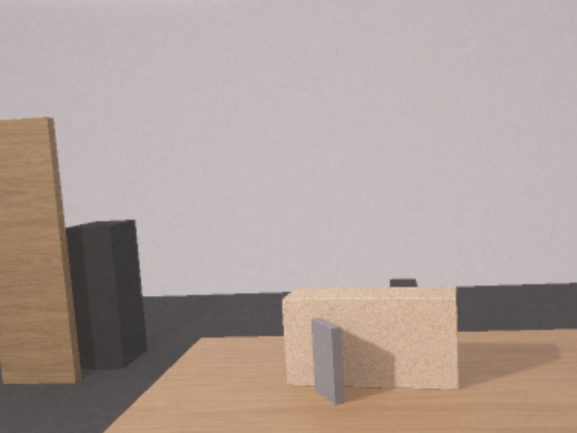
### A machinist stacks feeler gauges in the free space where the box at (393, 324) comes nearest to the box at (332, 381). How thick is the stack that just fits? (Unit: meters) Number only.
0.009

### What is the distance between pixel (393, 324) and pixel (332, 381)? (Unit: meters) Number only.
0.094

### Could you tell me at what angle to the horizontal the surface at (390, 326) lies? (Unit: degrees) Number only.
90

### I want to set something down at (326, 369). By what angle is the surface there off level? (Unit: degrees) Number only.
90

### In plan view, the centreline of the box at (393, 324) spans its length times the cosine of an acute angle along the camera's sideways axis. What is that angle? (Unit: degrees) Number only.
15

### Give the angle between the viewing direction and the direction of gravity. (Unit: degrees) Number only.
86

